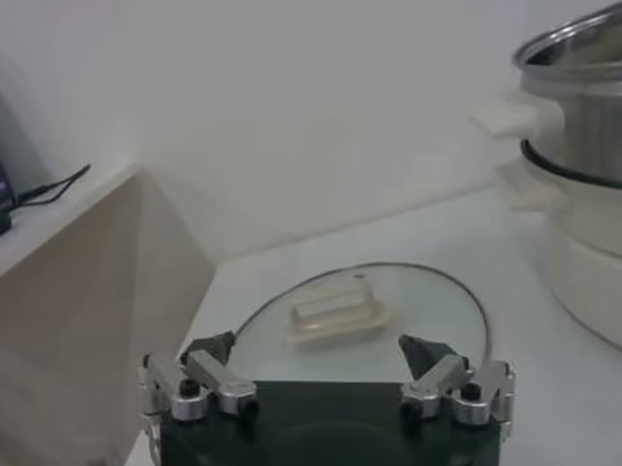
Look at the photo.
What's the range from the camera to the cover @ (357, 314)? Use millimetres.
415 mm.

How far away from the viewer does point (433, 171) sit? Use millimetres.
636 mm.

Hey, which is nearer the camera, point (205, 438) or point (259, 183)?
Point (205, 438).

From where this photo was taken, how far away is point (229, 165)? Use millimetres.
656 mm.

